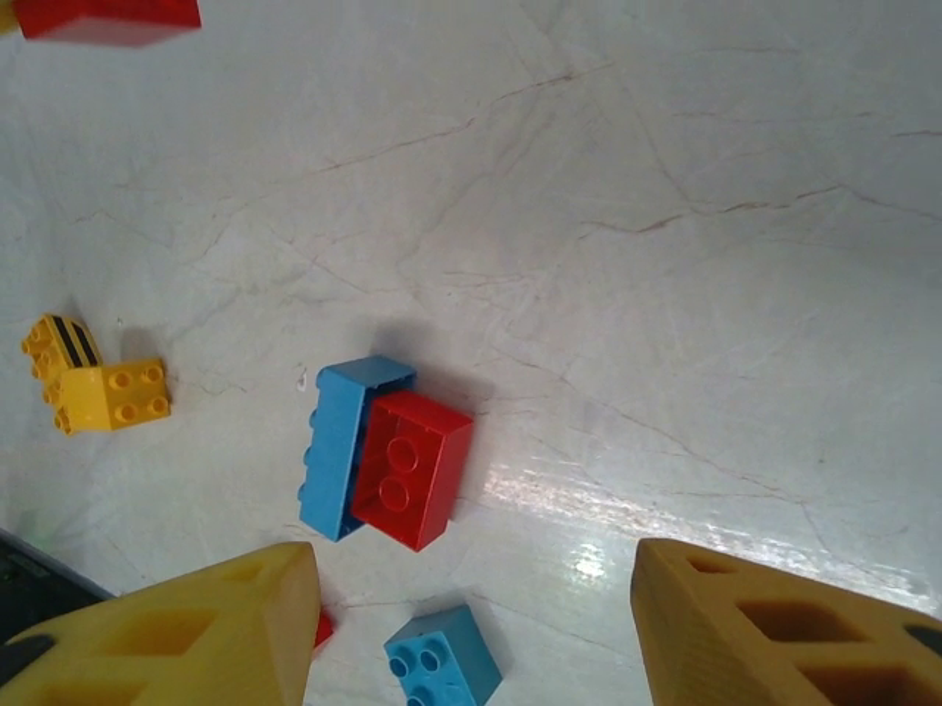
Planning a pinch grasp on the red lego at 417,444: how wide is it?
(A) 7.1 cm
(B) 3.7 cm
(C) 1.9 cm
B
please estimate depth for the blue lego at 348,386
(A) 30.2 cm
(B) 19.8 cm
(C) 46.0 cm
B
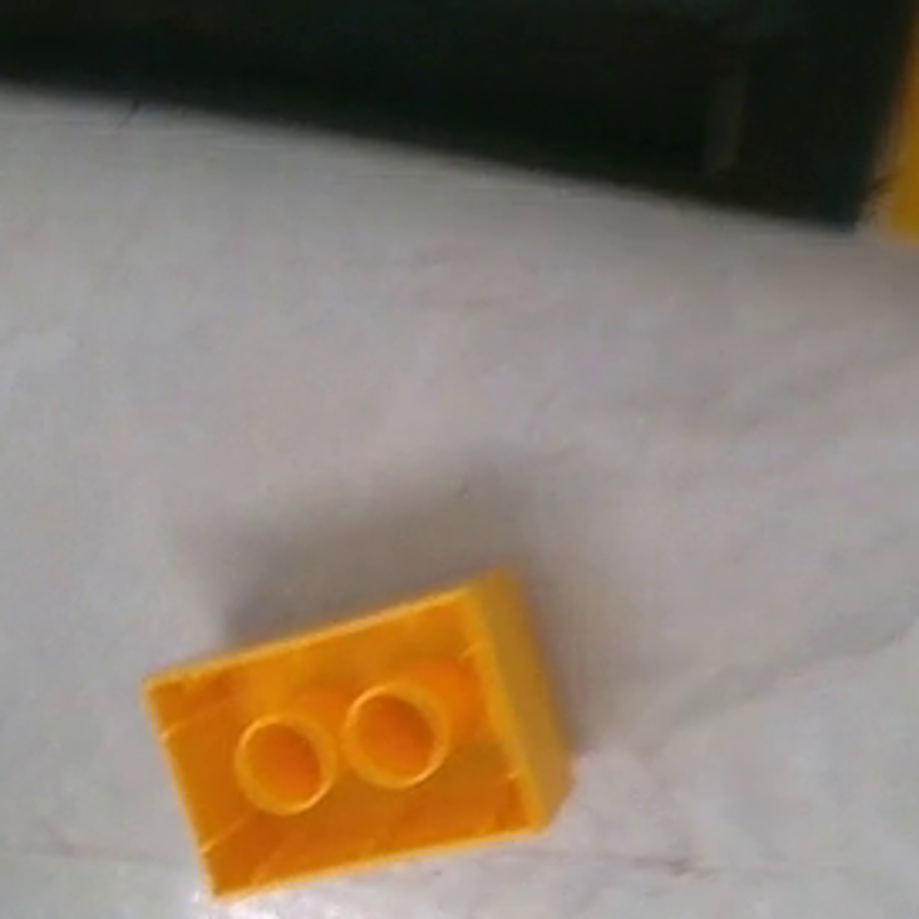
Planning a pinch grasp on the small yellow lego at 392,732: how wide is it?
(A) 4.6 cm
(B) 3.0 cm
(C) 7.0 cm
B
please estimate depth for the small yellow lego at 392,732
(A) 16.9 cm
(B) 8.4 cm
A
